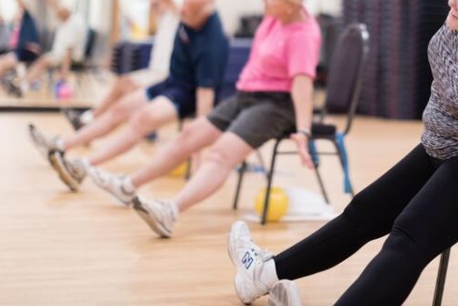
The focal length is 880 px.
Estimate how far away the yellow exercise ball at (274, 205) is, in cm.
406.2
